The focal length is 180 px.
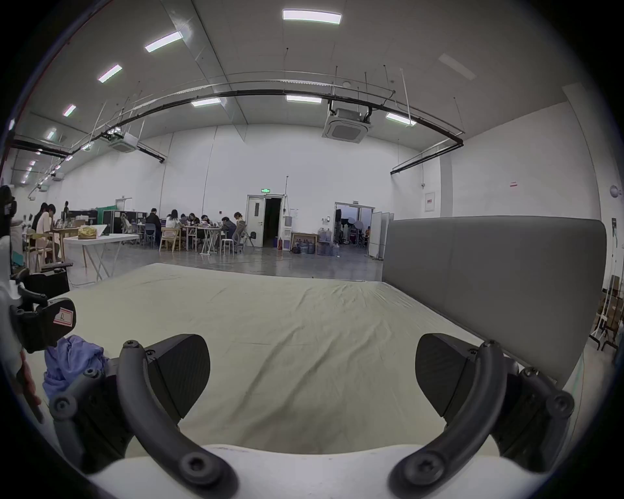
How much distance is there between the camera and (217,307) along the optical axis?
0.72 meters

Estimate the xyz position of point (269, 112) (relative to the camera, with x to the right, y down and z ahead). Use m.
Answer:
(-1.649, -5.411, 5.846)

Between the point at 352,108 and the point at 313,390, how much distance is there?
7.14 m

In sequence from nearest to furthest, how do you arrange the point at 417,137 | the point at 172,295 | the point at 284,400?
the point at 284,400, the point at 172,295, the point at 417,137

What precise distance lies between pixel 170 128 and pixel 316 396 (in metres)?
10.49

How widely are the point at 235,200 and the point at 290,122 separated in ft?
13.41

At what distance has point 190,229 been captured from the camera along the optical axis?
494.0 centimetres

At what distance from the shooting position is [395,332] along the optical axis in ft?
2.08

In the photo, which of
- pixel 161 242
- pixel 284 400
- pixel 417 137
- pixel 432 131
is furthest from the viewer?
pixel 417 137

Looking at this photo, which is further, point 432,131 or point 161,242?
point 432,131

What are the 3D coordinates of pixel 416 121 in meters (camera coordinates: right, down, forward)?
(2.494, -3.044, 3.241)

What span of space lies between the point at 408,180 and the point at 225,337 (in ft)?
30.72

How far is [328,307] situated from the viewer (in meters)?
0.87

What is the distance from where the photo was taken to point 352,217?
8.33 meters

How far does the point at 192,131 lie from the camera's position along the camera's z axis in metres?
6.34

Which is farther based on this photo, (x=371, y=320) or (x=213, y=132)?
(x=213, y=132)

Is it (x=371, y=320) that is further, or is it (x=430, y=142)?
(x=430, y=142)

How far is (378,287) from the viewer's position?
1269mm

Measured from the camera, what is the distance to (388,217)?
6.62 metres

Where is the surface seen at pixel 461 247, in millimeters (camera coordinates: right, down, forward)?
(692, -12, 676)

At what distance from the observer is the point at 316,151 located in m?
7.15

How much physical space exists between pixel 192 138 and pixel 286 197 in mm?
5530

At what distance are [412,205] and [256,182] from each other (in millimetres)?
7132
